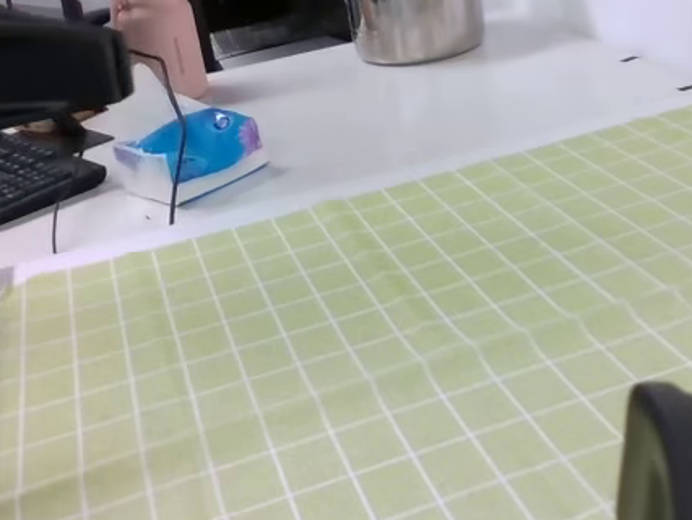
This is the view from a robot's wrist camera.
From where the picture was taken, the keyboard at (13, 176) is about 116.4 cm away.
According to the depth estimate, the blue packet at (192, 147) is 111.1 cm from the camera.
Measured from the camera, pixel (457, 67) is 140.2 cm away.
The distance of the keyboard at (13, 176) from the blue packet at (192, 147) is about 22.2 cm.
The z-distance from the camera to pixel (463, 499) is 56.8 cm.
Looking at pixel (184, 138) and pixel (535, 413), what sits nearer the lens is pixel (535, 413).
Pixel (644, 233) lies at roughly 82.8 cm from the camera.
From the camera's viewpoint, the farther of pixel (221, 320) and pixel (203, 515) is pixel (221, 320).
